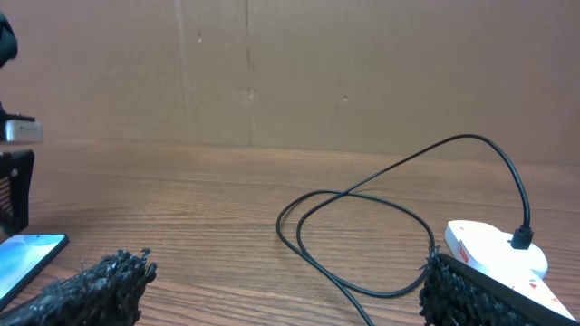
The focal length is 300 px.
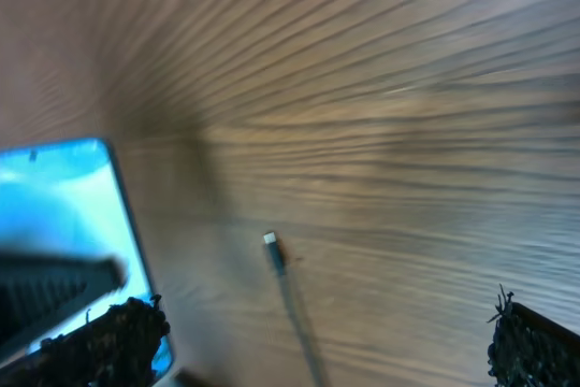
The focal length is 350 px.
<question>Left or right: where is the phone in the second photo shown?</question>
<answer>Left.</answer>
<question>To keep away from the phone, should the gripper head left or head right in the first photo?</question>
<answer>Right.</answer>
